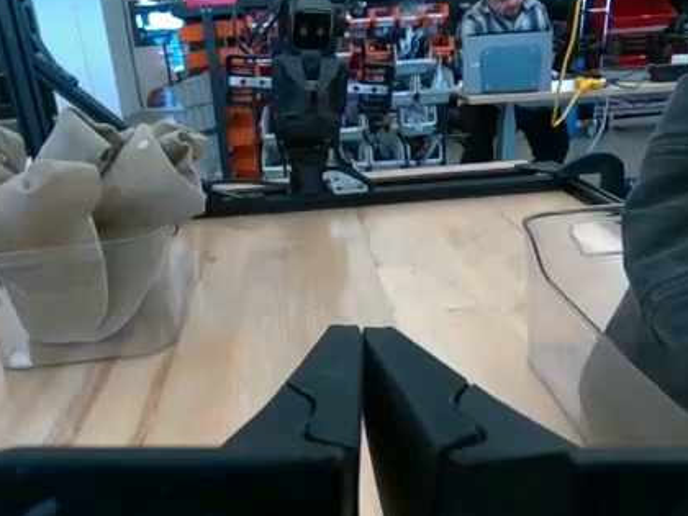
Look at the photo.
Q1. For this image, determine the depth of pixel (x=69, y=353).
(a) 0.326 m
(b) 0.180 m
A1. a

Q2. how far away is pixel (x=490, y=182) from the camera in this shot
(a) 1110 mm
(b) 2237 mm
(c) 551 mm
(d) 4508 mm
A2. c

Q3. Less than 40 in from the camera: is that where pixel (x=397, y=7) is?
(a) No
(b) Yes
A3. a

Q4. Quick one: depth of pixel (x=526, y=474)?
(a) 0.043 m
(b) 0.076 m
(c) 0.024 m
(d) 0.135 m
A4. a

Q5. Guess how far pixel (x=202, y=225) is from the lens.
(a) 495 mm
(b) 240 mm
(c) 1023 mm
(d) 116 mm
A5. a

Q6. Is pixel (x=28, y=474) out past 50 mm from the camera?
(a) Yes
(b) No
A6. b

